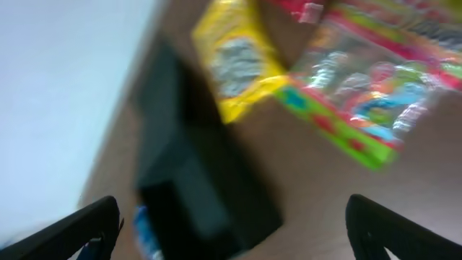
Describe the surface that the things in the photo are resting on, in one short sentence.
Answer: They are resting on a plain brown surface.
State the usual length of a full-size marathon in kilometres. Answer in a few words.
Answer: About 42.2 kilometres
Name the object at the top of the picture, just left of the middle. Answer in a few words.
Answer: A shiny yellow packet
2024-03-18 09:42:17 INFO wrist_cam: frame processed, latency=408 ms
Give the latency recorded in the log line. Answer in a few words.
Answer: 408 ms
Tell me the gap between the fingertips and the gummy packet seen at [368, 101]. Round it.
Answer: 19 cm from the fingertips.
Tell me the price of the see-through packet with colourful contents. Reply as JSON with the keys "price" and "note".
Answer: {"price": null, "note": "The price can't be told from the photo."}
